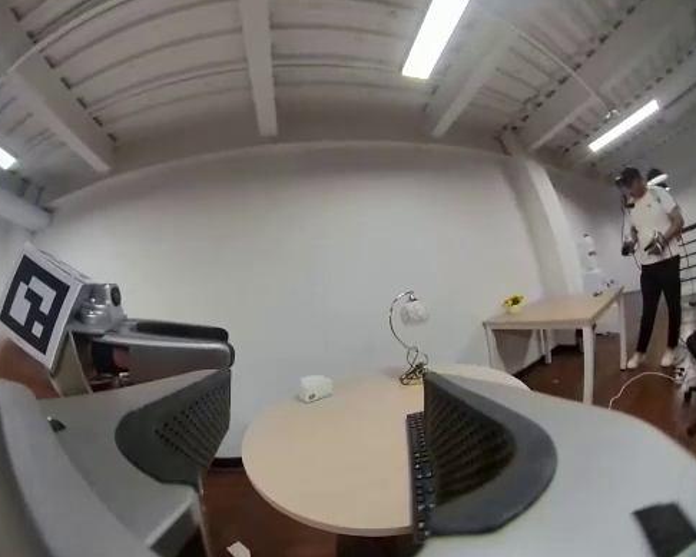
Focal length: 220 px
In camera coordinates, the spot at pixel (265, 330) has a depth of 1.44 meters.
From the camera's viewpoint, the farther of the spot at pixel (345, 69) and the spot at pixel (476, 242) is the spot at pixel (476, 242).
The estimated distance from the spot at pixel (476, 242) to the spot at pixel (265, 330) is 2.09 meters.
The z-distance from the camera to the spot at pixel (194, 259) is 1.35 meters.
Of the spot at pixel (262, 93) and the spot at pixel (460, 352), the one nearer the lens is the spot at pixel (262, 93).
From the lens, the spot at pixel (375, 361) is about 1.61 meters away.
